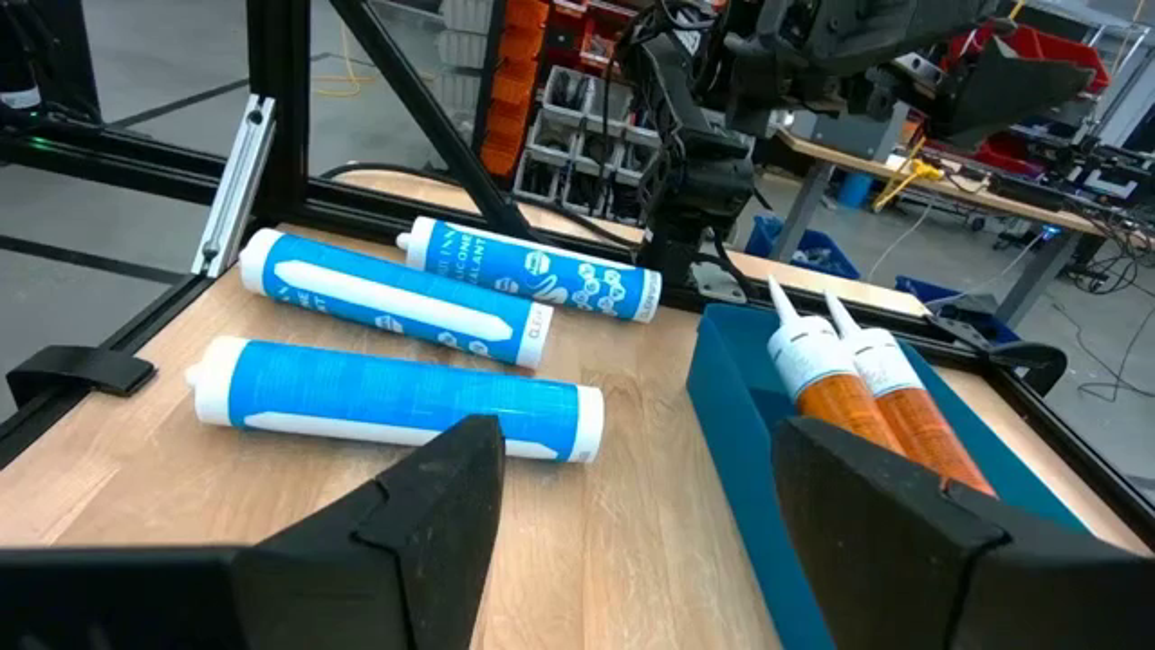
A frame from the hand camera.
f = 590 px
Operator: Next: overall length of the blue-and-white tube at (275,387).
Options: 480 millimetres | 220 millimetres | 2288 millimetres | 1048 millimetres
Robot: 220 millimetres
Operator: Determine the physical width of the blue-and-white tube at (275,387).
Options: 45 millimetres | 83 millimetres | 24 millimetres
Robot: 45 millimetres
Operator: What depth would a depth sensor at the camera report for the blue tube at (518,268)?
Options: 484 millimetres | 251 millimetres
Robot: 484 millimetres
